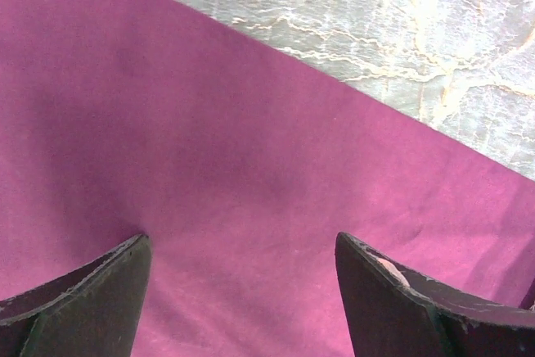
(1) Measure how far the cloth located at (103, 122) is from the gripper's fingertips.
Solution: about 7.2 cm
